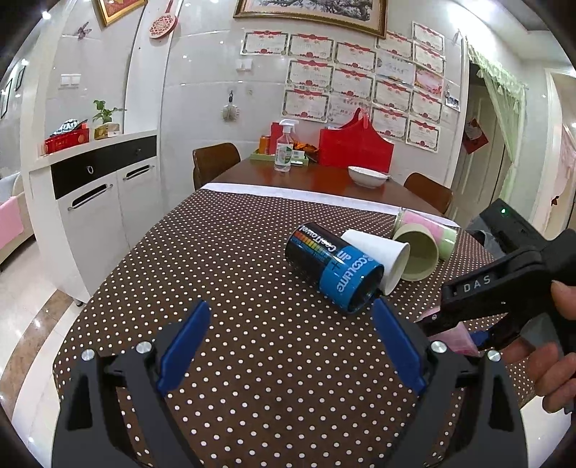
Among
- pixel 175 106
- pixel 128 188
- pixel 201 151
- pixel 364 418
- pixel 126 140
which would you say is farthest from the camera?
pixel 175 106

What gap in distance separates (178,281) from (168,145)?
1.437 metres

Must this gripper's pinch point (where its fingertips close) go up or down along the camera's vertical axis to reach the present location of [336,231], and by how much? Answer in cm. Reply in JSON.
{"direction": "up", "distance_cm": 5.4}

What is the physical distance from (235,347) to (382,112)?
148.0cm

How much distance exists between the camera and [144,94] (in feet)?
3.429

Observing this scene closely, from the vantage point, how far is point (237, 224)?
40.1 cm

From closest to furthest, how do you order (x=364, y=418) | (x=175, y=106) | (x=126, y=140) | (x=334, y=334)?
(x=364, y=418) < (x=334, y=334) < (x=126, y=140) < (x=175, y=106)

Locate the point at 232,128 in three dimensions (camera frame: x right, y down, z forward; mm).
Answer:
(-358, -711, 1233)

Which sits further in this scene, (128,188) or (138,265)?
(128,188)

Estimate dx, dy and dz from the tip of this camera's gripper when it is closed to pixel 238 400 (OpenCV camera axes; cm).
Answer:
(-4.0, 8.9, 0.7)

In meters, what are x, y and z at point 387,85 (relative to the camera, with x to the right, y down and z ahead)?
(0.632, -0.998, 1.050)

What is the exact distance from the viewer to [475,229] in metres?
0.695

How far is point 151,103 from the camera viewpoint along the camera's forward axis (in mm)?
1091

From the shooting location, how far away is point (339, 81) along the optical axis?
107.1 cm

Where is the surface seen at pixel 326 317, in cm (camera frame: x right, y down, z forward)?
(4.2, 8.4, 23.3)

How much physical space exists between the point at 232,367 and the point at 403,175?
155.5cm

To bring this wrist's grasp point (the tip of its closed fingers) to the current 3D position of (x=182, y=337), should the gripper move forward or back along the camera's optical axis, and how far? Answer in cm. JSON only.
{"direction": "back", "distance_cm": 5.4}

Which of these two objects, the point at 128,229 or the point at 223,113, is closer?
the point at 128,229

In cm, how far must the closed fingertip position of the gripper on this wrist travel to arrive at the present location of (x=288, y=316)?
10.7

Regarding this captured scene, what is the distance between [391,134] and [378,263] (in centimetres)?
135.6

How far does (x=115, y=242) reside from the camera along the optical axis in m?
0.978

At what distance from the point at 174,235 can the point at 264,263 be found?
0.161 m

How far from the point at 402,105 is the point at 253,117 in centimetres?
97.2

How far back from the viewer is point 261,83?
1093 mm

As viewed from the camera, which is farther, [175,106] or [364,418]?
[175,106]

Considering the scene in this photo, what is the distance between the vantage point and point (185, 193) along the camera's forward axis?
144.4cm

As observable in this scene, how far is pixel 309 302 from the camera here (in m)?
0.250
